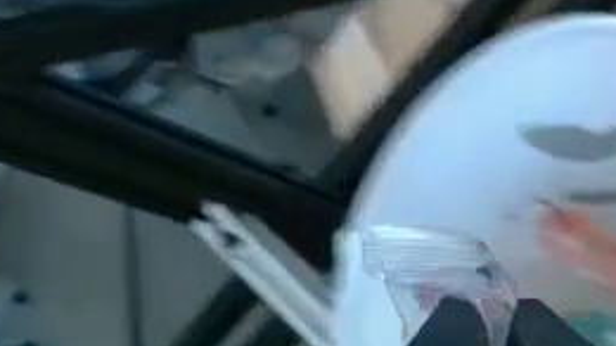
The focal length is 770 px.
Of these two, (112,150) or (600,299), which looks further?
(112,150)

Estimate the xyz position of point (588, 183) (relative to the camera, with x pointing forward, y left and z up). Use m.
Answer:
(0.275, -0.104, -0.004)

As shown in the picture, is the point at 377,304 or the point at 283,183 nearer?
the point at 377,304

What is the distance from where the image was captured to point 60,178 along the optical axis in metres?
0.347

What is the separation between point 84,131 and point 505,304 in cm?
26.6

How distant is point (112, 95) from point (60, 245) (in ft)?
11.155

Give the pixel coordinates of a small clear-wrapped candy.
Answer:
(434, 283)

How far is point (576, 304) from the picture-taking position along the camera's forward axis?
0.820 feet

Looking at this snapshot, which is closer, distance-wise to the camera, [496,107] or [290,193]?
[496,107]

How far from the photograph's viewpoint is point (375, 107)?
45.5 centimetres

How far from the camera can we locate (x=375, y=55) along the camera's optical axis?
509 millimetres

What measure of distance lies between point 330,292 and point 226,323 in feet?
0.508

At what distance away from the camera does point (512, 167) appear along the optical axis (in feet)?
0.882

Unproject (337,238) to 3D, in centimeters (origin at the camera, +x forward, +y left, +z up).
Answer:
(40.6, -1.7, -3.4)

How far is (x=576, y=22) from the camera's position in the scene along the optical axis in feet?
0.693

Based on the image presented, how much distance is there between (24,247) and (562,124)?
4022 mm

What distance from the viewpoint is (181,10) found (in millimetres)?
311

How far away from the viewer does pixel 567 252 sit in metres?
0.255
